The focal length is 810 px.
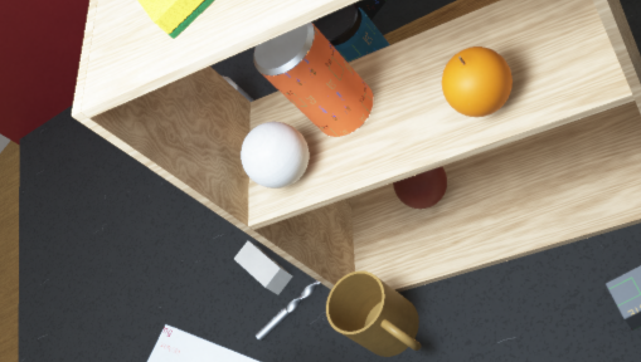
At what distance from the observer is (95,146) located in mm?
1456

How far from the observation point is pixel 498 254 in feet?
3.034

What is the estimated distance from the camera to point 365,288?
0.955m

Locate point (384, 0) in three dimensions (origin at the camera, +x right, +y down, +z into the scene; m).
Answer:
(0.098, -0.273, 1.231)

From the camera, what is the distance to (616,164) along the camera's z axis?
0.896 meters

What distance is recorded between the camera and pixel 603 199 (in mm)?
885

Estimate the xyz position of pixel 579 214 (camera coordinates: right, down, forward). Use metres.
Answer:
(0.292, 0.037, 0.892)

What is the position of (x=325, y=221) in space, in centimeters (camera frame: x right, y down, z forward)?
(0.7, 5.0, 99.4)

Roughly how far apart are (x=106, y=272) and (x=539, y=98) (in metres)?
0.805

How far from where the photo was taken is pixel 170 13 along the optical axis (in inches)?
25.02

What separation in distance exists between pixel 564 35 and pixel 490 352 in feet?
1.181

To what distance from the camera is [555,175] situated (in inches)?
36.66

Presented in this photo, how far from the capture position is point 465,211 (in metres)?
0.976

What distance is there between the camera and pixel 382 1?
1.230 meters
